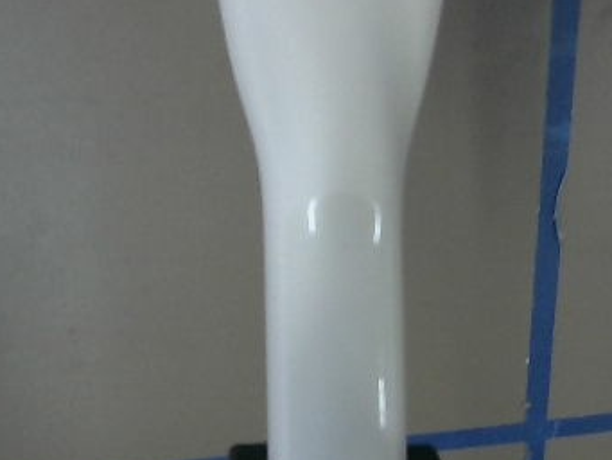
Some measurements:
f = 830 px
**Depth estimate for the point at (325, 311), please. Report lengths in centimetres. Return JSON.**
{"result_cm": 12.6}

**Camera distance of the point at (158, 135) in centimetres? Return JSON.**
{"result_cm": 29.1}

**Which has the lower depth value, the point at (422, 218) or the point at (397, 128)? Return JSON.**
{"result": "point at (397, 128)"}

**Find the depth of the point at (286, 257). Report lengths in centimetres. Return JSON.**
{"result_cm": 12.8}

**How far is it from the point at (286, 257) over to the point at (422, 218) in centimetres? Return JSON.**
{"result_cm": 19.5}

